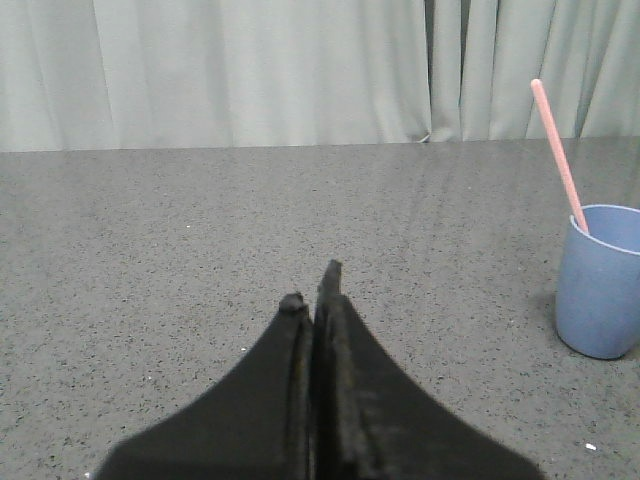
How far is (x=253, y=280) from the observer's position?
48.0cm

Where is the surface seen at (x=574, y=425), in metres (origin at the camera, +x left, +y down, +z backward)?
(-0.172, 0.141, -0.335)

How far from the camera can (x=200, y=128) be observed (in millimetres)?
802

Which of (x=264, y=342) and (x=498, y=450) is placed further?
(x=264, y=342)

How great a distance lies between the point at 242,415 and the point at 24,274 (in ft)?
1.655

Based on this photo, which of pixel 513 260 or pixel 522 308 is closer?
pixel 522 308

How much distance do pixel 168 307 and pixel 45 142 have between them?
50.2 cm

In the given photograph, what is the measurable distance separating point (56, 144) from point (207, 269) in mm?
459

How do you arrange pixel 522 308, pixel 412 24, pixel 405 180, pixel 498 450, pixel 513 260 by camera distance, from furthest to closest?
pixel 412 24 → pixel 405 180 → pixel 513 260 → pixel 522 308 → pixel 498 450

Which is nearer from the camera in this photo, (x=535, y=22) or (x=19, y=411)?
(x=19, y=411)

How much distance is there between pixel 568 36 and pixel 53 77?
0.815m

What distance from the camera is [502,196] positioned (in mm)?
663

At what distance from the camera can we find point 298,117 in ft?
2.692

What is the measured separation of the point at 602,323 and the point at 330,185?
39.5cm

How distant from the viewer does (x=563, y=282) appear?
1.273 feet

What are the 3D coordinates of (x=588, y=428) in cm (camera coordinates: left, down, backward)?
(-18.0, 14.2, -33.3)

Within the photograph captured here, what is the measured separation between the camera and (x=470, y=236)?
564 millimetres

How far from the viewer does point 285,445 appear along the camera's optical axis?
0.061m

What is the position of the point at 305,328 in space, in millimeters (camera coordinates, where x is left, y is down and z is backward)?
(3, 24, -107)

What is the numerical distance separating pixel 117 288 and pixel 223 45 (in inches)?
17.52

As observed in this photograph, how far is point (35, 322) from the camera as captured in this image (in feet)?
1.383

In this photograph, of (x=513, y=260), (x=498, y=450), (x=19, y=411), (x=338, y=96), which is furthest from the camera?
(x=338, y=96)

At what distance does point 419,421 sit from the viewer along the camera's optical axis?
68 millimetres
